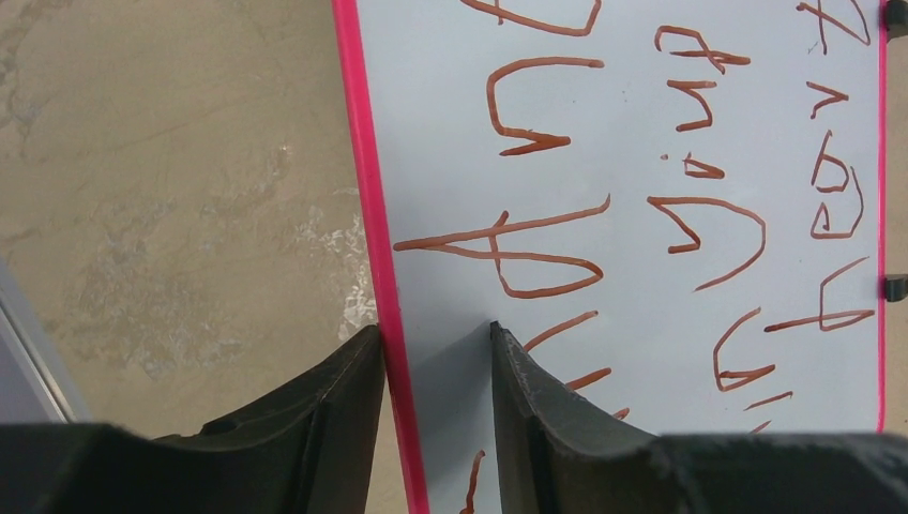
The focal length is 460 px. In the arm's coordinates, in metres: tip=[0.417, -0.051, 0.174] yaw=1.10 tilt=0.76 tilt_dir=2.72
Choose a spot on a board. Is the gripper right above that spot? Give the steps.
Board: at (619, 150)
Going straight down, the gripper lands at: (436, 336)
Gap right in the image ≈ 0.066 m
Gap up in the image ≈ 0.064 m
Image right, in the arm's axes = (cos(yaw), sin(yaw)) = (cos(1.10), sin(1.10)) = (0.454, 0.891)
Image up, in the arm's axes = (-sin(yaw), cos(yaw)) = (-0.891, 0.454)
Move = gap right · image right + gap up · image up = 0.066 · (0.454, 0.891) + 0.064 · (-0.891, 0.454) = (-0.027, 0.088) m
Goal = tip + move = (0.417, -0.051) + (-0.027, 0.088) = (0.390, 0.037) m
Length of the move = √((-0.027)² + 0.088²) = 0.092 m
Lined up (within 0.02 m)? 0.092 ≥ 0.02, so no
